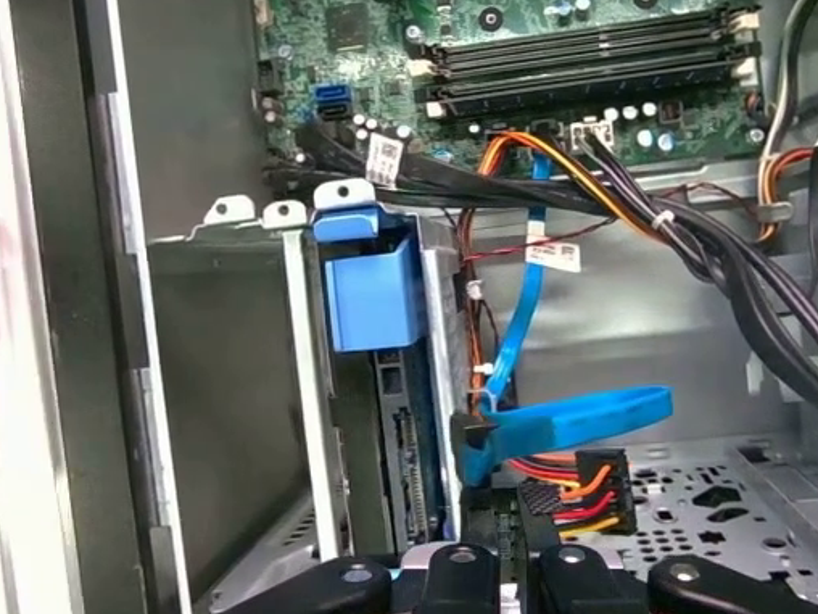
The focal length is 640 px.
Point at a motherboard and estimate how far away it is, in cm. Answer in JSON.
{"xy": [438, 12], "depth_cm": 31.7}
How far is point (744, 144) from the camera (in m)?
0.304
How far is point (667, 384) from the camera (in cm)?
32.6
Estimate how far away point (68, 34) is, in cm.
16.9
